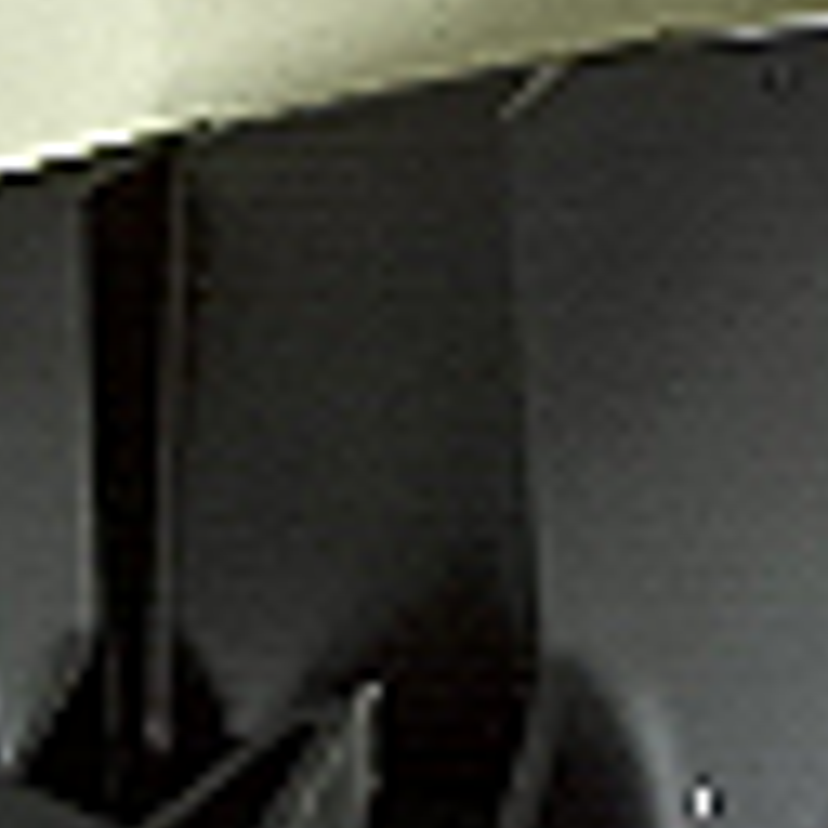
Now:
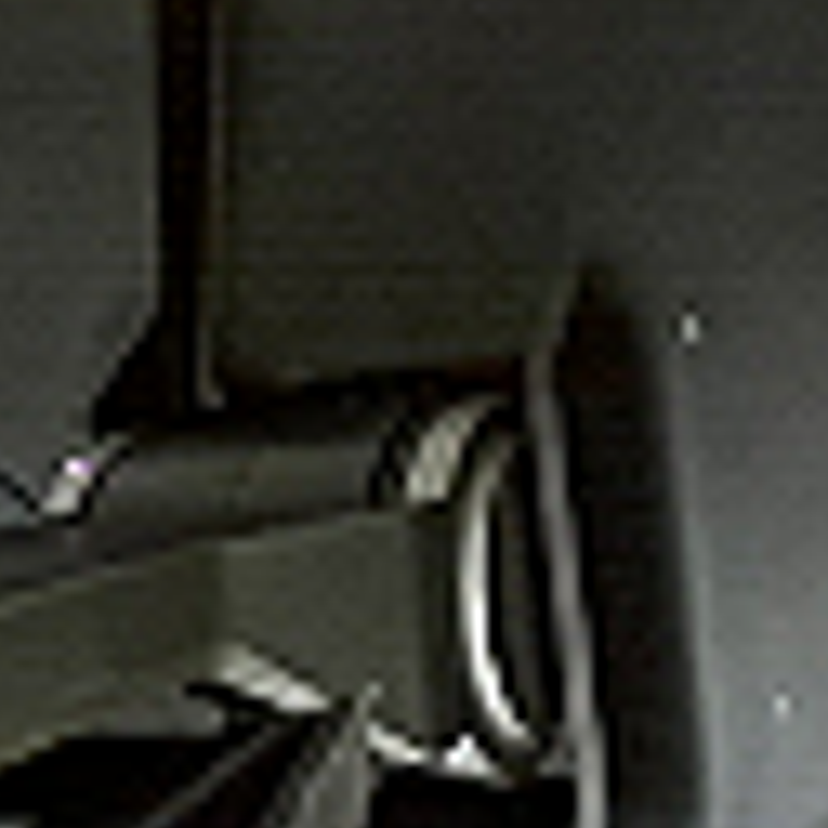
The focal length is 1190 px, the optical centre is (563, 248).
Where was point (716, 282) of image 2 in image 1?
[732, 756]
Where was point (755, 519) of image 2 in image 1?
out of view
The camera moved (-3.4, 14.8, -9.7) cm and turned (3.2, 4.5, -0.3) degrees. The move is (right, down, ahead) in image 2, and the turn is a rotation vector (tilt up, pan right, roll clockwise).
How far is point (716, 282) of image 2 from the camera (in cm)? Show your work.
Match in image 1: (732, 756)
Lens distortion: small
Without the rotation = (732, 756) rotated by (-3.2, -4.5, 0.3) degrees = (638, 833)
Parallax in y = 833 − 282 = 551 px
Pixels from centre = 833 − 248 = 585 px
Depth = (focal length × move down − pixels from centre × move ahead) / parallax = (1190 × 14.8 − 585 × (-9.7)) / 551 = (17612 − (-5674.5)) / 551 = 23286.5 / 551 = 42.3 cm
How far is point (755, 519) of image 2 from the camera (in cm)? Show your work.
Match in image 1: out of view, so can't triangulate
Estimated depth ≈ 40.9 cm
